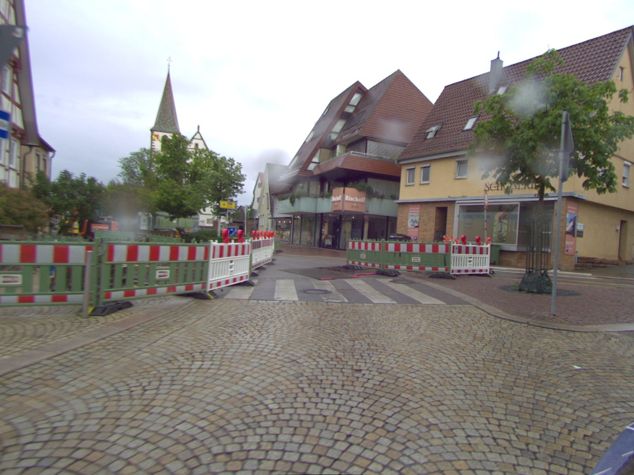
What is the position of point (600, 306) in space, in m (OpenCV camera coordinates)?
(5.45, 1.29, 7.49)

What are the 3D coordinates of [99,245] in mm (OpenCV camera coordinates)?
(-9682, 350, 17675)

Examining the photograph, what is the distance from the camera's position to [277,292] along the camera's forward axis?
8.74 meters

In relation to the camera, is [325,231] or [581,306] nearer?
[581,306]

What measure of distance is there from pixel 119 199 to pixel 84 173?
26.2 m

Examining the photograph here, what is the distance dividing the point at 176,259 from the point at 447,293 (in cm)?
597

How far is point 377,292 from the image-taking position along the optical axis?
8.98 meters

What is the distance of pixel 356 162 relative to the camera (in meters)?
28.8

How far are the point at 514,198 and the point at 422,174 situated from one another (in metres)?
6.68

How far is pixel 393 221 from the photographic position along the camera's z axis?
32.7 meters

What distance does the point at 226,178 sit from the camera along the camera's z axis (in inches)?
1197

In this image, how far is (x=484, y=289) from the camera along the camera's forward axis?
957cm

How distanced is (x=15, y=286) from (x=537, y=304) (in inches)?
408

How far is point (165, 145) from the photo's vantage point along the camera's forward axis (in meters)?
47.5

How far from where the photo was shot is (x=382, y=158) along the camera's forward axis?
2964 cm

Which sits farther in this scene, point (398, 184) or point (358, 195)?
point (398, 184)

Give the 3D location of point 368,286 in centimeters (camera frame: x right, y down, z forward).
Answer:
(132, 119, 992)

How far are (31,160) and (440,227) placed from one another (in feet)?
76.7

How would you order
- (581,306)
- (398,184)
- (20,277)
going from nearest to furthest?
(581,306)
(20,277)
(398,184)

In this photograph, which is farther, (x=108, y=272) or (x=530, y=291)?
(x=530, y=291)

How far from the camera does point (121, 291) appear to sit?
6.21 metres

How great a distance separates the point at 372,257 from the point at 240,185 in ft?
63.8

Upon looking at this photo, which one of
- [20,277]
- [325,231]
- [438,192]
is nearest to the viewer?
[20,277]
